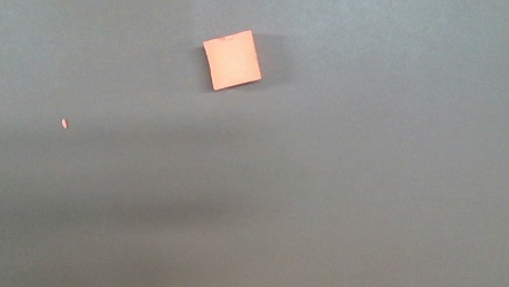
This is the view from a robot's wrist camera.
Input: Looking at the orange block, how wide is it?
[A] 6 cm [B] 10 cm
Output: A
Input: Can you tell how far the orange block is from the camera?
[A] 85 cm [B] 59 cm
Output: B
